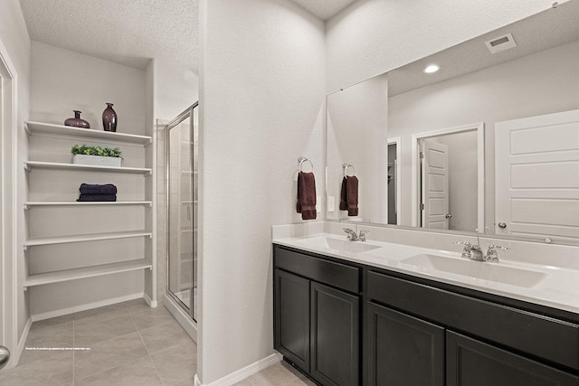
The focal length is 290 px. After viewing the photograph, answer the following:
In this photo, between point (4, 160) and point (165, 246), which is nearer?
point (4, 160)

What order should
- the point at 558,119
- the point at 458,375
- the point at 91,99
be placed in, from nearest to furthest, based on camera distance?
the point at 458,375 → the point at 558,119 → the point at 91,99

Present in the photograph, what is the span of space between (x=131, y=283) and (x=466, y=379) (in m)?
3.52

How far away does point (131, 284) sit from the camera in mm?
3506

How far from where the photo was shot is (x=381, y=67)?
2.09 m

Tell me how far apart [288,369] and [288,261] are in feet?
2.60

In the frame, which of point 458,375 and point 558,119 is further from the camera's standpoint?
point 558,119

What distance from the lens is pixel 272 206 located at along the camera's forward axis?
216 centimetres

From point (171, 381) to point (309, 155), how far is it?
190cm

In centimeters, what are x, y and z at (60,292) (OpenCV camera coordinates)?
(-240, 104, 306)

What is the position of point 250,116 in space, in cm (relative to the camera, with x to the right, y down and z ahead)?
(-27, -53, 204)

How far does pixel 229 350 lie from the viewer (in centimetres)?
193

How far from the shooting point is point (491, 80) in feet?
5.23

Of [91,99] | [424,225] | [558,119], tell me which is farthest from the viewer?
[91,99]

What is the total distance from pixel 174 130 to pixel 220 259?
1.88 meters

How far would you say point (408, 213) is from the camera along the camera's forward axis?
1.96 metres

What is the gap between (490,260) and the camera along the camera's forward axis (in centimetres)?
148

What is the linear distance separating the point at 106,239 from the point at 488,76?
350cm

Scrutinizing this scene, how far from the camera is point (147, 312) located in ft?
10.2

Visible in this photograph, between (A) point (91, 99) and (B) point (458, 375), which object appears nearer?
(B) point (458, 375)

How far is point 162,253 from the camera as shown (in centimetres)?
334

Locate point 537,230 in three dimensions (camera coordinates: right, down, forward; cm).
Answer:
(123, 19, 145)

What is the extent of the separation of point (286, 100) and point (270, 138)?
0.34 m
